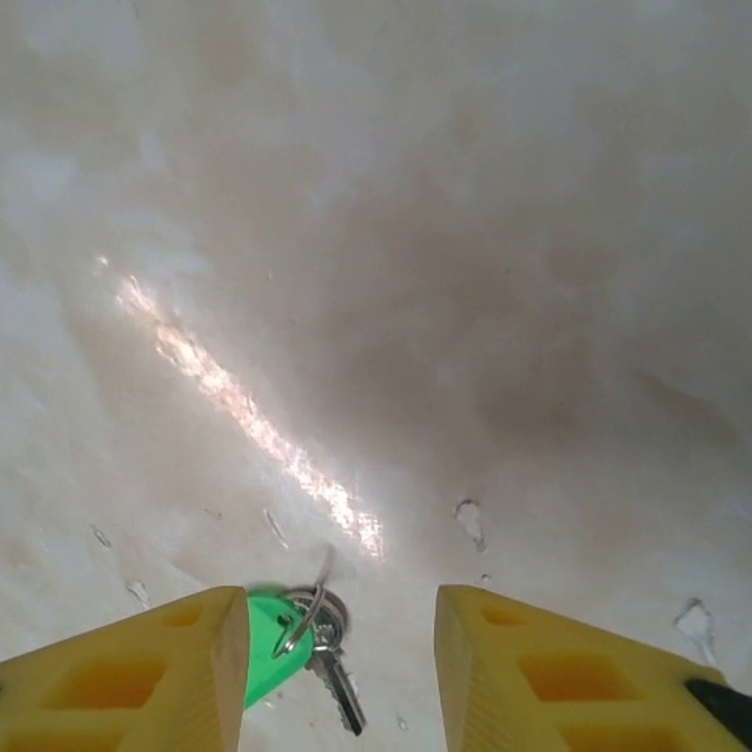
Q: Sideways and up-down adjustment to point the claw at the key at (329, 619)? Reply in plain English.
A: 0.3 centimetres to the left and 3.7 centimetres down, then it's aligned.
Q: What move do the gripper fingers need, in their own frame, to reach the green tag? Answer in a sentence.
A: Move the gripper 1.5 centimetres to the left, 3.6 centimetres down and 3.4 centimetres forward.
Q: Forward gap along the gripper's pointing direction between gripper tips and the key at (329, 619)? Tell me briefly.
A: 3.4 centimetres from the fingertips.
